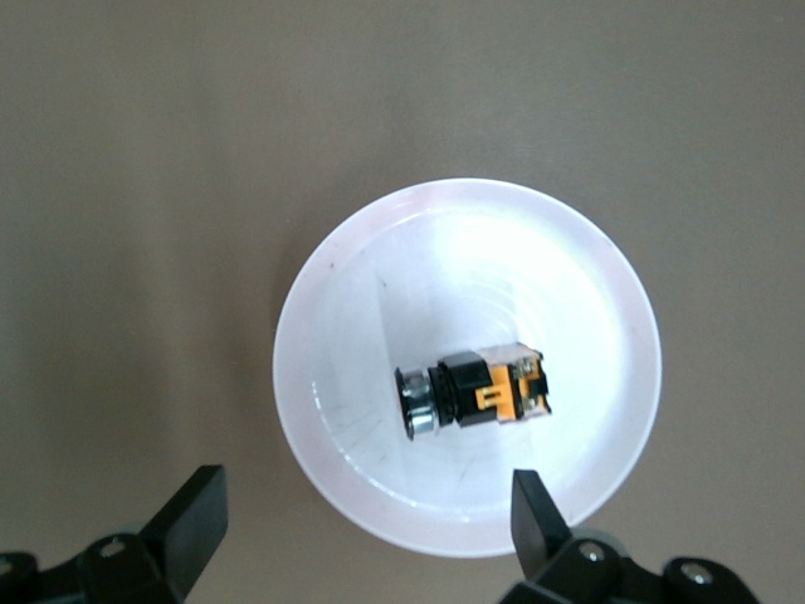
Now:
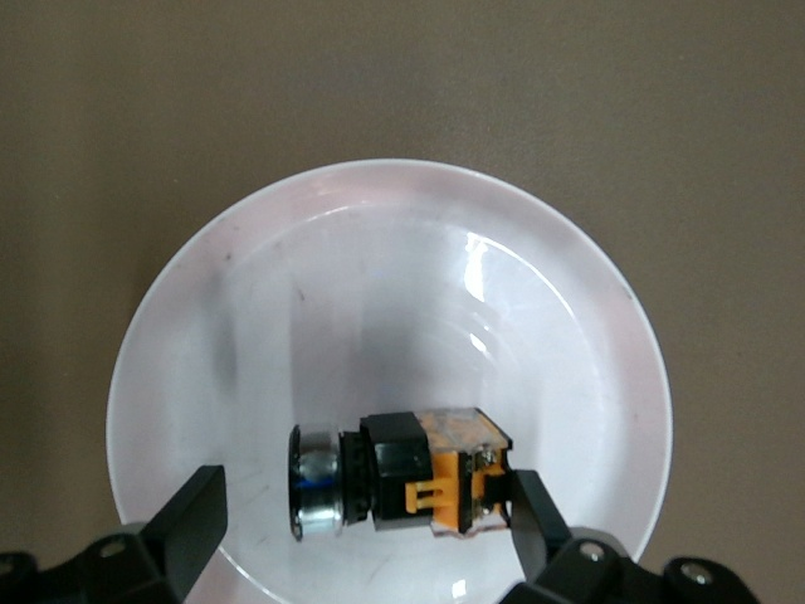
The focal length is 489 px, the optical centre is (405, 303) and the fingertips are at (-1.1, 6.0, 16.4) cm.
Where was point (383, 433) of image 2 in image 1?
[455, 363]
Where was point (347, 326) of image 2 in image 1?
[419, 299]
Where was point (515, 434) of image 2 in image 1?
[544, 352]
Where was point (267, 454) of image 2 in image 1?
[377, 397]
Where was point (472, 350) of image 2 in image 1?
[508, 303]
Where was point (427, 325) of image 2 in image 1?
[473, 289]
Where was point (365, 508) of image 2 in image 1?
[451, 413]
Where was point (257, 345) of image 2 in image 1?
[359, 322]
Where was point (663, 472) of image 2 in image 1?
[656, 364]
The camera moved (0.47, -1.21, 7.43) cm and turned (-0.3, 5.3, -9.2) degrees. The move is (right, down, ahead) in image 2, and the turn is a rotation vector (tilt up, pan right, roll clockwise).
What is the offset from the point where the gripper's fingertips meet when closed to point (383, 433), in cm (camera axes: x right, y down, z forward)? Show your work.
Match in image 1: (455, 363)
Lens distortion: small
Corrected for the turn = (455, 363) rotated by (0.3, -5.3, 9.2) degrees = (400, 364)
Shift in y = 364 - 433 = -69 px
Pixels from centre = 364 - 303 = 61 px
Depth = (focal length * move down - pixels from centre * move ahead) / shift = (489 * (-1.21) - 61 * 7.43) / (-69) = (-591.69 - 453.23) / (-69) = -1044.92 / (-69) = 15.1 cm
Right of the camera = (x - centre x) * depth / focal length = (383 - 405) * 15.1 / 489 = -0.7 cm
Down from the camera = (y - centre y) * depth / focal length = (433 - 303) * 15.1 / 489 = 4.0 cm
Offset = (right, down, depth) - fingertips = (-0.7, 4.0, 15.1) - (-1.1, 6.0, 16.4) = (0.4, -2.0, -1.3) cm
Between the fingers? no
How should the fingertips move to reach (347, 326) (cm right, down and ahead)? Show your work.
Match in image 1: (419, 299)
Lens distortion: small
Corrected for the turn = (419, 299) rotated by (0.3, -5.3, 9.2) degrees = (375, 295)
Shift in y = 295 - 326 = -31 px
Pixels from centre = 295 - 303 = -8 px
Depth = (focal length * move down - pixels from centre * move ahead) / shift = (489 * (-1.21) - (-8) * 7.43) / (-31) = (-591.69 - (-59.44)) / (-31) = -532.25 / (-31) = 17.2 cm
Right of the camera = (x - centre x) * depth / focal length = (347 - 405) * 17.2 / 489 = -2.0 cm
Down from the camera = (y - centre y) * depth / focal length = (326 - 303) * 17.2 / 489 = 0.8 cm
Offset = (right, down, depth) - fingertips = (-2.0, 0.8, 17.2) - (-1.1, 6.0, 16.4) = (-0.9, -5.2, 0.8) cm
Between the fingers? no
